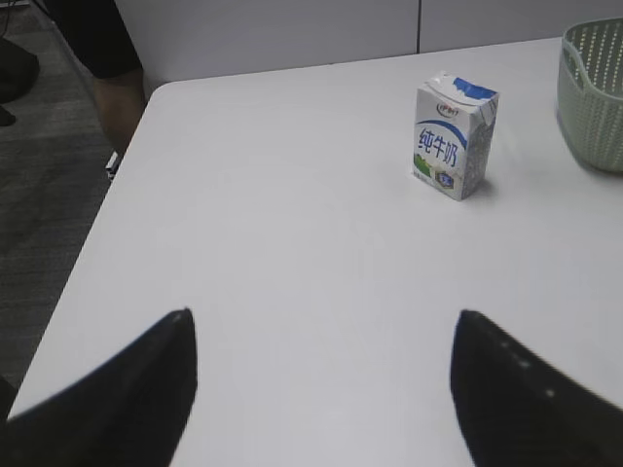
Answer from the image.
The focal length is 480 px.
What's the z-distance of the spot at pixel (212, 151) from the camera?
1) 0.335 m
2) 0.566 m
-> 2) 0.566 m
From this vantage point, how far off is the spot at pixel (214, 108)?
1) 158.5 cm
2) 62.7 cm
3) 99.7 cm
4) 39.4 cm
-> 2) 62.7 cm
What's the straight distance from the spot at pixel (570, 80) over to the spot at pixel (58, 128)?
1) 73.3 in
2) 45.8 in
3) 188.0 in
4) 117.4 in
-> 1) 73.3 in
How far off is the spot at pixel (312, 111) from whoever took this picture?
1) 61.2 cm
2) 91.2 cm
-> 1) 61.2 cm
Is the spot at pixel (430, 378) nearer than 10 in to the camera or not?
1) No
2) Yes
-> 1) No
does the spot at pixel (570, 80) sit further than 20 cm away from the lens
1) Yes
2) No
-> 1) Yes
